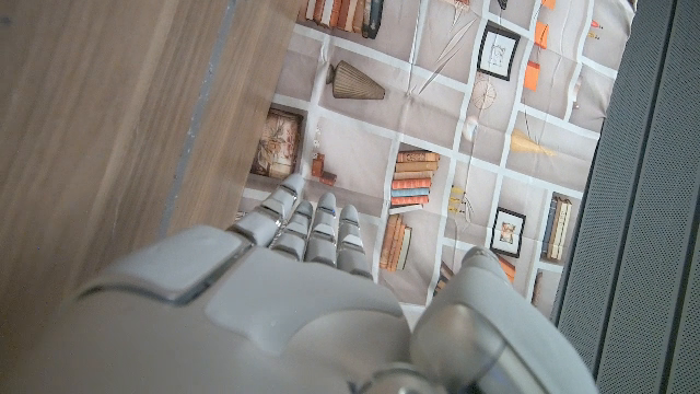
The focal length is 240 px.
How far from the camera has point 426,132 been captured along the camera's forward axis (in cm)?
58.1

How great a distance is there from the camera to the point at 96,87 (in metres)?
0.14

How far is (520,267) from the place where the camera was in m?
0.66

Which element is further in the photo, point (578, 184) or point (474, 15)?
point (578, 184)

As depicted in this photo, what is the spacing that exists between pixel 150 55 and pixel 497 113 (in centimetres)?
68.1

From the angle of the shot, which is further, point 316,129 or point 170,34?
point 316,129

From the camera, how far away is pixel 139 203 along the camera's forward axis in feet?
0.65

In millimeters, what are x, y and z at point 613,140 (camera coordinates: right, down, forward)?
(1303, -301, 1222)

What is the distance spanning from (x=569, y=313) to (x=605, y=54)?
42.34 inches

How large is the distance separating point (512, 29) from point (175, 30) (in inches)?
28.91

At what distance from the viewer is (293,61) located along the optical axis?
514 millimetres

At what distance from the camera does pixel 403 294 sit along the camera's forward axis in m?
0.60

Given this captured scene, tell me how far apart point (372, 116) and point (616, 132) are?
144.7 centimetres

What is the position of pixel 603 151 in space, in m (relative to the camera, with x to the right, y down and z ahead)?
(1.274, -0.254, 1.241)

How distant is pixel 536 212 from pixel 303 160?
0.62m

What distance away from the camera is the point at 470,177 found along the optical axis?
2.002ft

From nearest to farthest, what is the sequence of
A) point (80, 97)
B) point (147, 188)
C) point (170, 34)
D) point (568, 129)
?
point (80, 97), point (170, 34), point (147, 188), point (568, 129)

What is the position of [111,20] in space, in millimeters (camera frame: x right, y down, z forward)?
(-133, -93, 133)

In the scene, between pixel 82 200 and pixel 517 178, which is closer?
pixel 82 200

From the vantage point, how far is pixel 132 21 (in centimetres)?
14.6

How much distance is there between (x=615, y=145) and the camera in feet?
3.98

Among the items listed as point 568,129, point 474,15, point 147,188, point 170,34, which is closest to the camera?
point 170,34

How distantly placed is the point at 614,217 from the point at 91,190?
170.2 cm
